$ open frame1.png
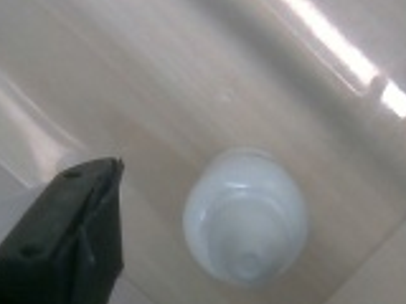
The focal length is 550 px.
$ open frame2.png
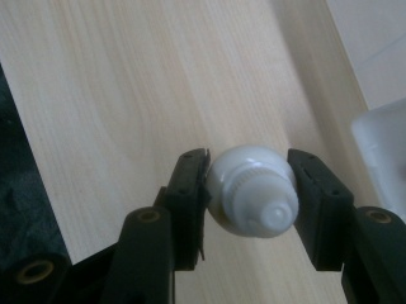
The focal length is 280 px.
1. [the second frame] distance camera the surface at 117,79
7.1 inches
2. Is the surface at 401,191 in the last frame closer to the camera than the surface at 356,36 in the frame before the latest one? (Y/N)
Y
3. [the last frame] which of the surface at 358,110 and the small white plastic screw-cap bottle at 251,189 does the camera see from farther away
The surface at 358,110
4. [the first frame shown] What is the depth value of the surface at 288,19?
7.1 inches
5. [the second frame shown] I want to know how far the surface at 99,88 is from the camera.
7.1 inches
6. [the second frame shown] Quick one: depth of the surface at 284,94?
6.9 inches
